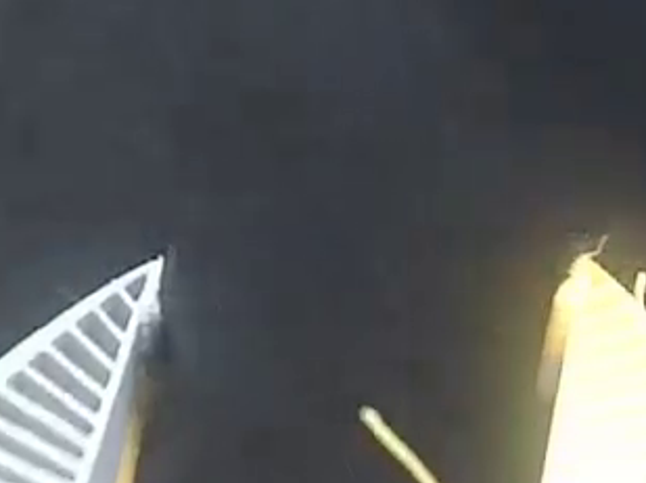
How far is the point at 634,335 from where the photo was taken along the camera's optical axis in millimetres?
117

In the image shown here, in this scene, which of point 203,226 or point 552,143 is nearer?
point 203,226

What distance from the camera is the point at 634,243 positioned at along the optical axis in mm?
312

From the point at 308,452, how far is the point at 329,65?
116 mm

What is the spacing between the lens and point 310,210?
0.828 feet

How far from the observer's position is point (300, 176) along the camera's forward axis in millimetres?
256

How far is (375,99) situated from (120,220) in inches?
3.75

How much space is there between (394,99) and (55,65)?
10.4cm

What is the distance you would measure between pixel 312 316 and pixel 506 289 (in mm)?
67

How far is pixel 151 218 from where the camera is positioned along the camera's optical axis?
227 millimetres

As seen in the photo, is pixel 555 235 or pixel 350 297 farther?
pixel 555 235

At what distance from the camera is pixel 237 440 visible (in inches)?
8.47

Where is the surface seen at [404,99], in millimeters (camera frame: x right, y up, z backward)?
(25, 44, -290)

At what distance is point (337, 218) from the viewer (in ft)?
0.84

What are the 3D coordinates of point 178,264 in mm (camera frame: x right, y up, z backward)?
(-34, -5, -226)

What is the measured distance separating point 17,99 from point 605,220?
7.39 inches

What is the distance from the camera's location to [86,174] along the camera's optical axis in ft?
0.73

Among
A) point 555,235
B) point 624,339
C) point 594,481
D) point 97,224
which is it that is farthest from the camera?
point 555,235

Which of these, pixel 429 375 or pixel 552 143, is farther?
pixel 552 143

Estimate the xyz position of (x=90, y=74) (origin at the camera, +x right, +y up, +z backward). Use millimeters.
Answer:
(-59, 42, -236)

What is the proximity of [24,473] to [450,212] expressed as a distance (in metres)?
0.20

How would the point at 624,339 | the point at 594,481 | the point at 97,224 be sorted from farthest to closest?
the point at 97,224
the point at 624,339
the point at 594,481

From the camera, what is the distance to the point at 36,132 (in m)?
0.22
